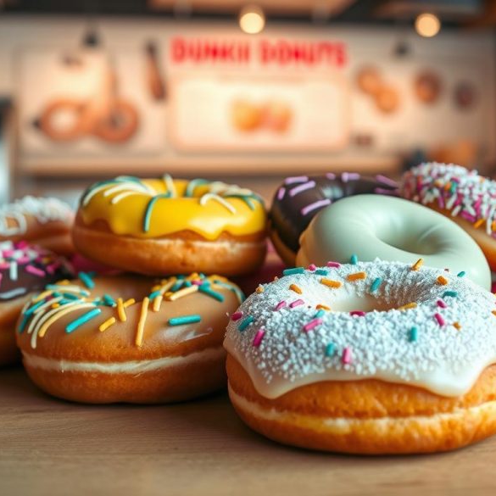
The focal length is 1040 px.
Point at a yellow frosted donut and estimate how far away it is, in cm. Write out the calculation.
Pixel: (170, 225)
Edges: (75, 220), (264, 232)
Apparent size = sqrt((264 - 75)**2 + (232 - 220)**2) = 189 px
Physical size ~ 8.5 cm
Distance = focal length * physical size / apparent size = 1040 * 8.5 / 189 = 46.8 cm
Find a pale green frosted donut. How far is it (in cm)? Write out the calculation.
Pixel: (391, 236)
Edges: (308, 225), (482, 252)
Apparent size = sqrt((482 - 308)**2 + (252 - 225)**2) = 176 px
Physical size ~ 7.5 cm
Distance = focal length * physical size / apparent size = 1040 * 7.5 / 176 = 44.3 cm
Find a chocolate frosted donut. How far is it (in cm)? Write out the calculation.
Pixel: (314, 201)
Edges: (270, 227), (383, 175)
Apparent size = sqrt((383 - 270)**2 + (227 - 175)**2) = 124 px
Physical size ~ 5.8 cm
Distance = focal length * physical size / apparent size = 1040 * 5.8 / 124 = 48.6 cm
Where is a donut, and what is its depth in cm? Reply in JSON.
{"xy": [375, 360], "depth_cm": 34.8}
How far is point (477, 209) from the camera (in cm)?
46.5
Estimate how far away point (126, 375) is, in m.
0.41
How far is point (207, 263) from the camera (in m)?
0.46
